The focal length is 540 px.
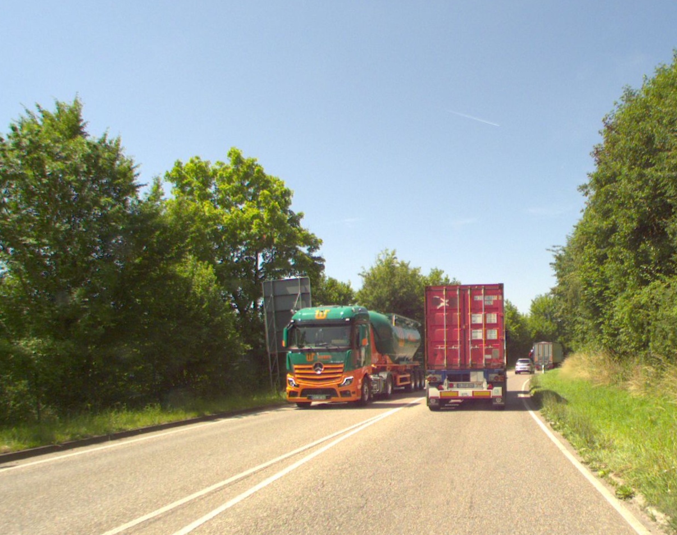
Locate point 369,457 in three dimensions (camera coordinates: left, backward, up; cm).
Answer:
(-49, -836, -295)

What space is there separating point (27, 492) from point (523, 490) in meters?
6.18

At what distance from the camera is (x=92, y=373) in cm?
1851

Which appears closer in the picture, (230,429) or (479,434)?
(479,434)

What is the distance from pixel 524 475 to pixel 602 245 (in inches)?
685

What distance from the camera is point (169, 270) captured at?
77.2ft

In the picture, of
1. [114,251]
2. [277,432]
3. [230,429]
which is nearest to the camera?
[277,432]

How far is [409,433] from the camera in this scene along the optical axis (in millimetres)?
10946

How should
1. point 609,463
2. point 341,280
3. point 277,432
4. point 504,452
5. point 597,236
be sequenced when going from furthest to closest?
point 341,280
point 597,236
point 277,432
point 504,452
point 609,463

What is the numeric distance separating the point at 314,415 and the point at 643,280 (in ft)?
36.2

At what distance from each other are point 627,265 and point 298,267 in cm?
1777

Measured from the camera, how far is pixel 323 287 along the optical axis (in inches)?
1484

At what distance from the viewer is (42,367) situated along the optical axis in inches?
636

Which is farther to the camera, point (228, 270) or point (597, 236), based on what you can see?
point (228, 270)

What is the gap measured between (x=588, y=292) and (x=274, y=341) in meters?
15.2

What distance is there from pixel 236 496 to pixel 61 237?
533 inches

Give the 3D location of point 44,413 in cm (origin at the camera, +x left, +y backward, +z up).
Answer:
(772, -1631, -400)

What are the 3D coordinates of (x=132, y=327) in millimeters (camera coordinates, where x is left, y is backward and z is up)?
(6502, -19679, -2061)

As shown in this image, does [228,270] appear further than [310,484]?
Yes

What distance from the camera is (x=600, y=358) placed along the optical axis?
2175 centimetres

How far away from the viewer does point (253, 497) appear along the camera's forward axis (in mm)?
6190

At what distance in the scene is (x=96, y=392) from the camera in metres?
18.4

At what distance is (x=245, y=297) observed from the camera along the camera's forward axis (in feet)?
97.5
